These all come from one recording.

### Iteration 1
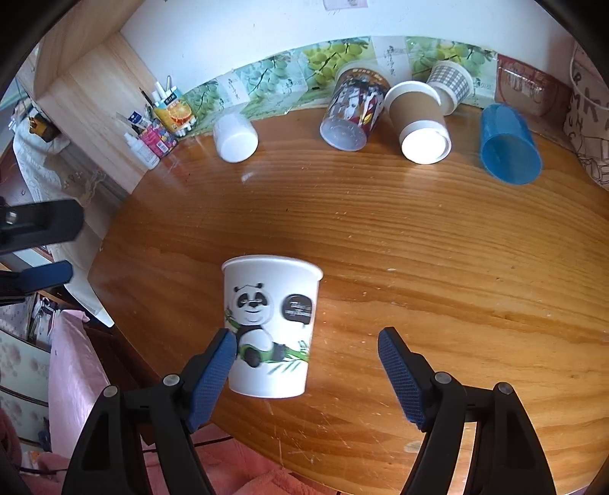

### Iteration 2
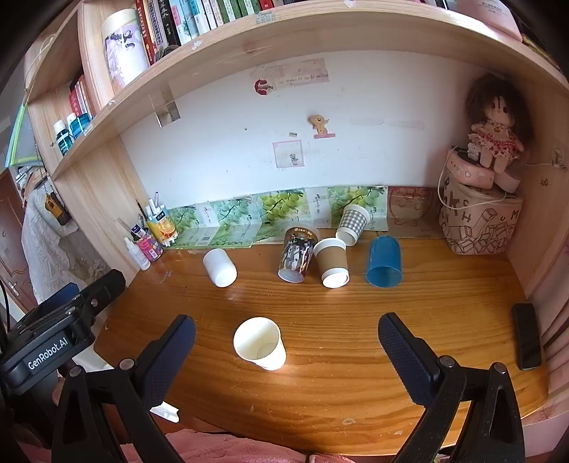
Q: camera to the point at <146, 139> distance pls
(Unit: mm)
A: approx. 508 mm
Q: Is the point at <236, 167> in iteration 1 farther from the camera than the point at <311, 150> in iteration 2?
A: no
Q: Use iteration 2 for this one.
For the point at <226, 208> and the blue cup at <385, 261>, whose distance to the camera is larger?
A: the point at <226, 208>
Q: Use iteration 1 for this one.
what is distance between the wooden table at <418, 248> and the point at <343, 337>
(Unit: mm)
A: approx. 95 mm
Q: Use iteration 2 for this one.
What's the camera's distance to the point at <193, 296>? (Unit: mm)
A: approx. 499 mm
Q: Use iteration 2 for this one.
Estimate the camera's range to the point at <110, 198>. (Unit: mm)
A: approx. 507 mm
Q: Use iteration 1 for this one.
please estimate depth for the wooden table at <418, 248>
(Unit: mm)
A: approx. 178 mm
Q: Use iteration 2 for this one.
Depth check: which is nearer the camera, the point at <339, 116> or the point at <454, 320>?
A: the point at <454, 320>
